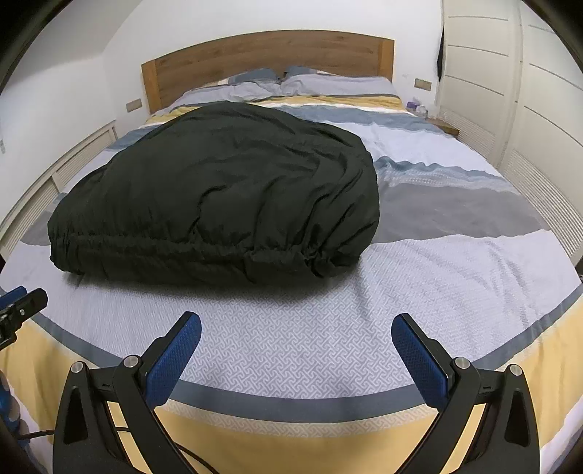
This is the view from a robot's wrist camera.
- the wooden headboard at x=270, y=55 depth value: 1113 millimeters
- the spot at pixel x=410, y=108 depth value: 1313 millimeters
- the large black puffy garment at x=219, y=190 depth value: 187 millimeters
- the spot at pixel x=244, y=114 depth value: 302 millimeters
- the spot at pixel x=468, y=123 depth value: 1076 millimeters
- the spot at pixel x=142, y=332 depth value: 191 millimeters
